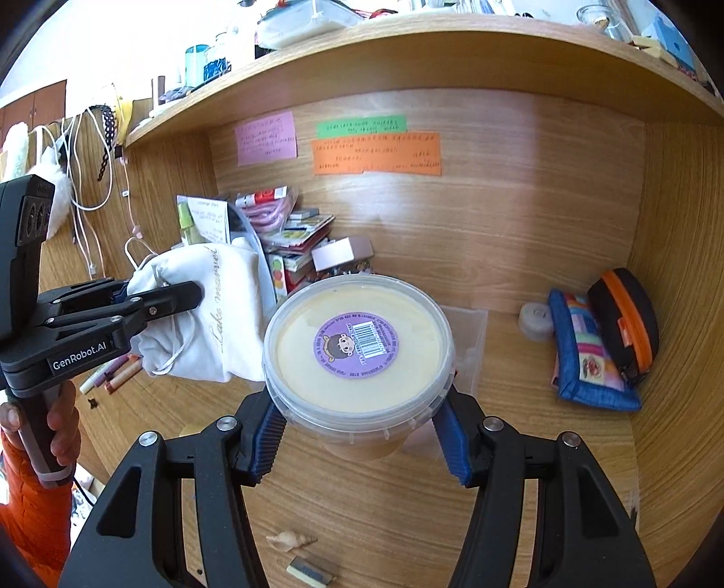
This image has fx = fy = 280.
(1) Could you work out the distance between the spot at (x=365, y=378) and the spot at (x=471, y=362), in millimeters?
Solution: 276 mm
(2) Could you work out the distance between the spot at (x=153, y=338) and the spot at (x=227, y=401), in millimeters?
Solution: 199 mm
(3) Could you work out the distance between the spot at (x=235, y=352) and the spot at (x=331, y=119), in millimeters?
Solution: 375 mm
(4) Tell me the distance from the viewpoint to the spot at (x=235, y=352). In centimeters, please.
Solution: 17.1 cm
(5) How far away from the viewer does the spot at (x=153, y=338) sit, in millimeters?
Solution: 144 mm
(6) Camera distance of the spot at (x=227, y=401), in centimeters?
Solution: 31.0 cm
